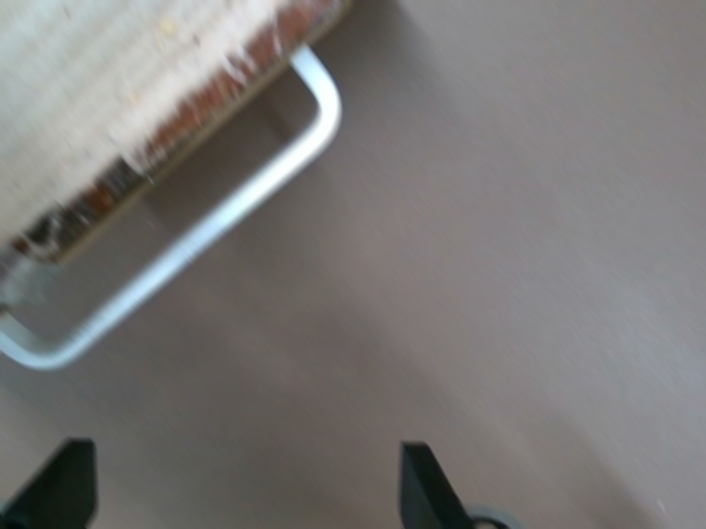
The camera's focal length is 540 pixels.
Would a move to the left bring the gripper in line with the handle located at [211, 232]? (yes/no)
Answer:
yes
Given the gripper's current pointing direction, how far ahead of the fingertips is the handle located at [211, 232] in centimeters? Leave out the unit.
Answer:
4.6
